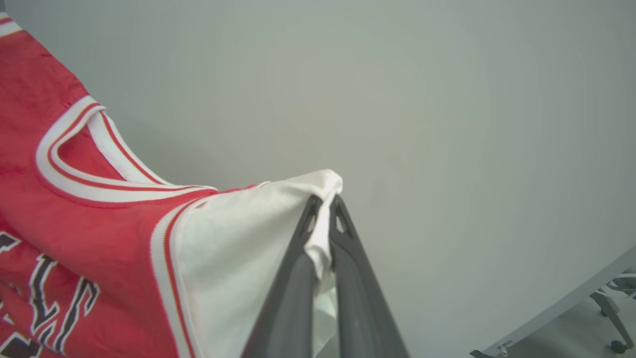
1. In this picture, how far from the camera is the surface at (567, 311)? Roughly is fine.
about 0.38 metres
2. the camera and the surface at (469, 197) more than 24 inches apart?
no
